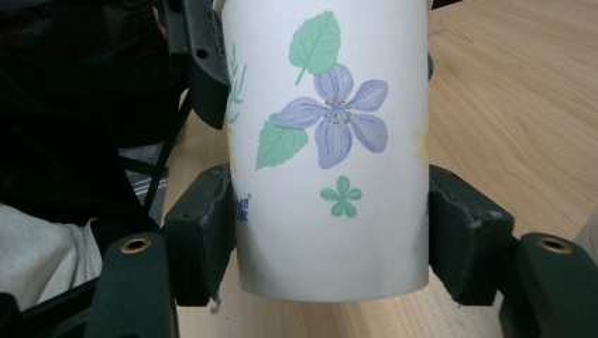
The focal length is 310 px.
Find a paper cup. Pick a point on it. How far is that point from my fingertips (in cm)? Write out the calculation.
Where the fingertips would meet: at (322, 186), depth ~ 11.2 cm
Paper cup: at (326, 57), depth ~ 6.6 cm
Ahead = object depth - fingertip depth = 6.6 - 11.2 = -4.6 cm
Right of the fingertips ~ -0.3 cm
Down from the fingertips ~ -3.1 cm
Total distance = sqrt(ahead**2 + right**2 + down**2) = sqrt((-4.6)**2 + (-0.3)**2 + (-3.1)**2) = 5.6 cm
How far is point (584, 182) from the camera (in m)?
0.23
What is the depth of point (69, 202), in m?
0.33
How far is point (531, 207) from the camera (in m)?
0.22
